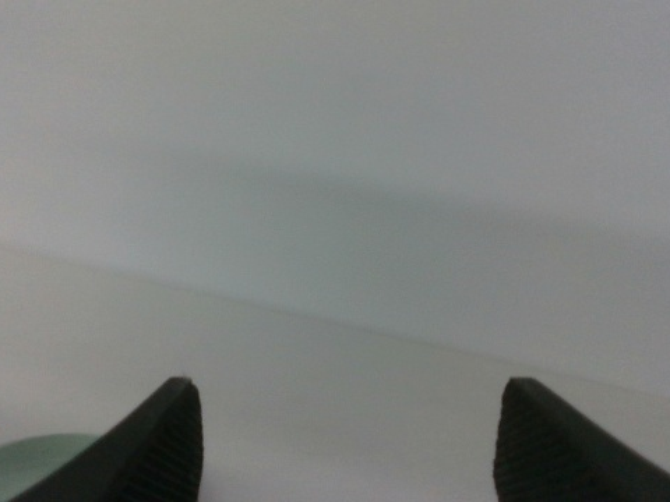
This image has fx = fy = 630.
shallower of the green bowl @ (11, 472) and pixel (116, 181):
The green bowl @ (11, 472).
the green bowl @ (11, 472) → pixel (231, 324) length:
10.0 inches.
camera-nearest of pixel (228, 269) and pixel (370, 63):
Pixel (370, 63).
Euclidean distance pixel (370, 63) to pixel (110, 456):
20.7 inches.
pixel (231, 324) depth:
26.1 inches.
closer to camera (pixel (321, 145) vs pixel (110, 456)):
Pixel (110, 456).
